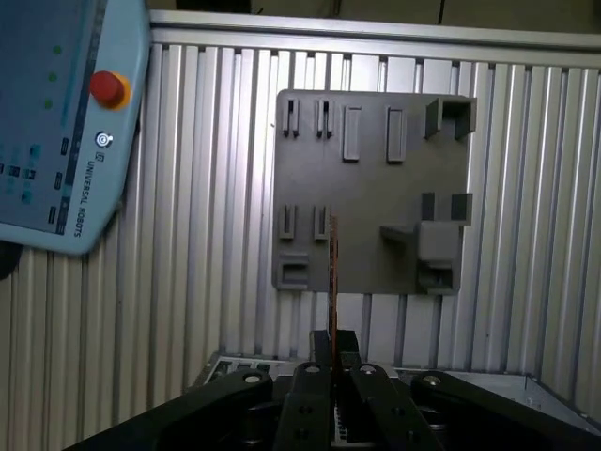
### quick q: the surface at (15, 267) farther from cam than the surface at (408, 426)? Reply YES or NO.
YES

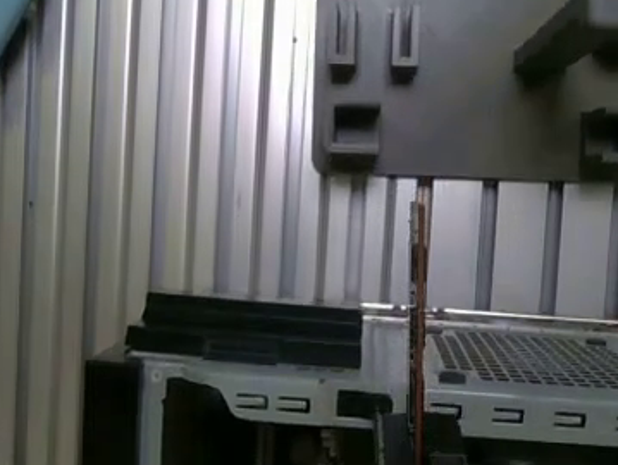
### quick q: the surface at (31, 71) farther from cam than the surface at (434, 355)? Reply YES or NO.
YES

